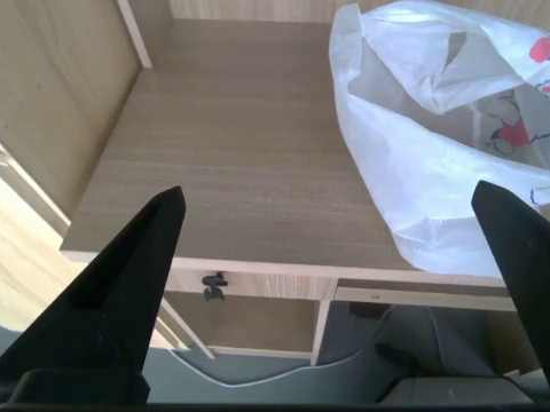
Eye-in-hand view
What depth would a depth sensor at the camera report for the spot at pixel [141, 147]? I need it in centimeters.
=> About 52.2 centimeters from the camera.
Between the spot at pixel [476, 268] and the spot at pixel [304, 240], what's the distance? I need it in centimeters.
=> My estimate is 18.0 centimeters.
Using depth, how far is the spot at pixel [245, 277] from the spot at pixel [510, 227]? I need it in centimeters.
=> 40.4 centimeters or so.
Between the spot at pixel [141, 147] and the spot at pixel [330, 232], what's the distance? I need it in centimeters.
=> Just about 28.1 centimeters.
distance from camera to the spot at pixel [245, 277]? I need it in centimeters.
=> Maybe 48.4 centimeters.
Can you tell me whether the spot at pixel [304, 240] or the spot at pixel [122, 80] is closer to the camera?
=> Looks like the spot at pixel [304, 240].
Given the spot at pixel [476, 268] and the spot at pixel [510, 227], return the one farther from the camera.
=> The farther one is the spot at pixel [476, 268].
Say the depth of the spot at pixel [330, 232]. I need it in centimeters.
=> 43.7 centimeters.
